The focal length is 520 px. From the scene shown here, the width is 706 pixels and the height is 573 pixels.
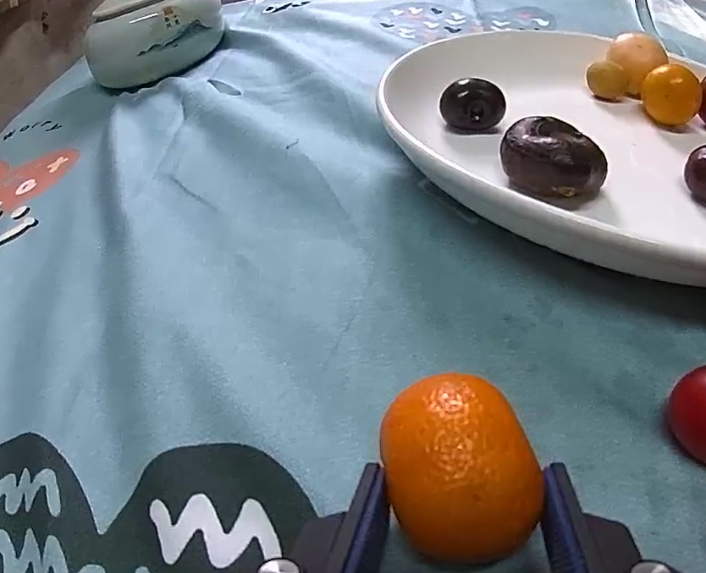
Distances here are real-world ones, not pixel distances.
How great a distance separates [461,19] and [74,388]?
0.434 meters

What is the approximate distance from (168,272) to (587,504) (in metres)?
0.181

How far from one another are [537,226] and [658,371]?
0.063 m

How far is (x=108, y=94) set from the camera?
0.425m

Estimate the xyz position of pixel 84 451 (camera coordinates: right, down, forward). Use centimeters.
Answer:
(-9.3, 5.1, 15.2)

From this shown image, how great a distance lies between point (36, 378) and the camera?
0.179 m

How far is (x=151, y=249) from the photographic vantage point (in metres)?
0.226

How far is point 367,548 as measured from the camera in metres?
0.088

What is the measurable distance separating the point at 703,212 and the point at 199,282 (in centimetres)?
21.9

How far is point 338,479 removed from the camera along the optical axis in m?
0.138

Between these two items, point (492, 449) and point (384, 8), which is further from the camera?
point (384, 8)

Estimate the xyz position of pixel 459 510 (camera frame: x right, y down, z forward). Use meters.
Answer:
(0.019, 0.043, 0.092)

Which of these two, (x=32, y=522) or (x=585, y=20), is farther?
(x=585, y=20)

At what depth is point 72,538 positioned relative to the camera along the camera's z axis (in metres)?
0.129

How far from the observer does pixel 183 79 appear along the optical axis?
393 mm

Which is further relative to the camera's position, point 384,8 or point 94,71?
point 384,8

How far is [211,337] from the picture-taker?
0.183 m

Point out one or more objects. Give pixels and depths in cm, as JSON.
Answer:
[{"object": "white oval plate", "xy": [632, 247], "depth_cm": 14.1}, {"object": "small dark plum", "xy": [471, 103], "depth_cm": 24.0}, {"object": "wrinkled dark fruit", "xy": [554, 158], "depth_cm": 19.0}, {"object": "lidded celadon jar", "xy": [156, 27], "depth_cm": 38.7}, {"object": "blue cloth", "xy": [192, 281], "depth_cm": 20.7}]
